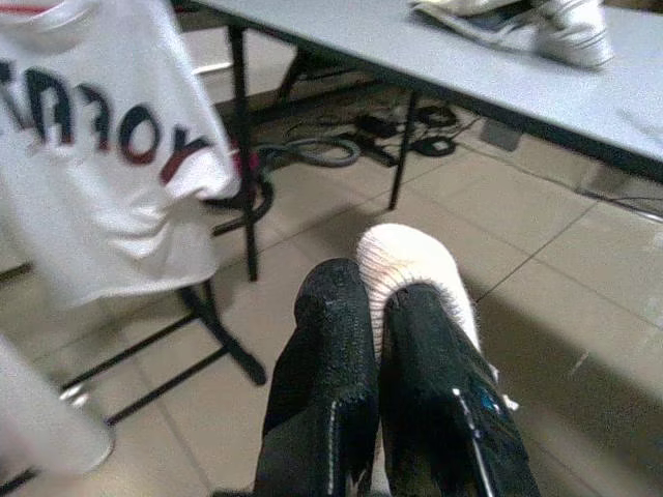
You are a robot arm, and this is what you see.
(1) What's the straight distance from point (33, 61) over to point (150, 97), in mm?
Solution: 153
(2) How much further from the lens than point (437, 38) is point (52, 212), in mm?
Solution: 106
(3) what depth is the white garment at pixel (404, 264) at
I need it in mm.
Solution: 80
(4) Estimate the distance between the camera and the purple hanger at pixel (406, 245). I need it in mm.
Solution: no purple hanger in view
